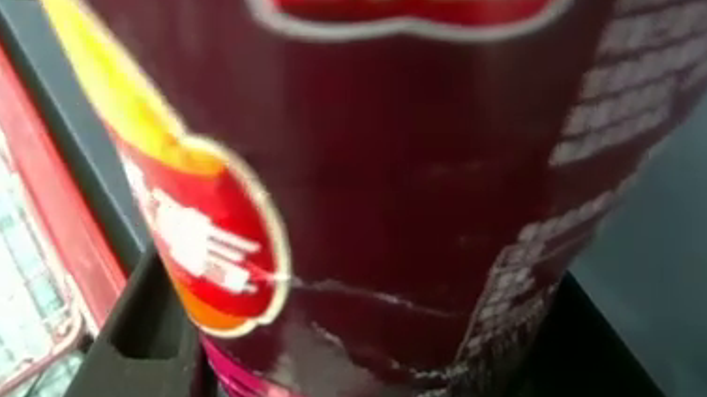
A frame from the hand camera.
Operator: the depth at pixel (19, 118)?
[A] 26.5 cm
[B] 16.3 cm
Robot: A
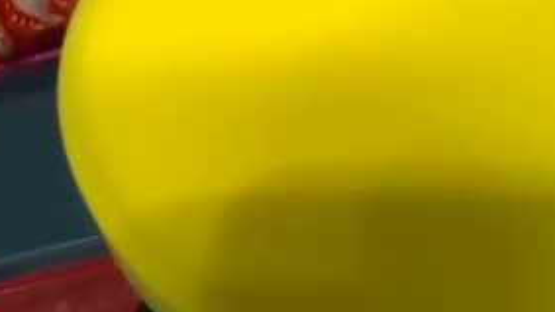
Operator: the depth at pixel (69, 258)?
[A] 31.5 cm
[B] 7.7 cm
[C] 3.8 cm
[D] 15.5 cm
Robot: A
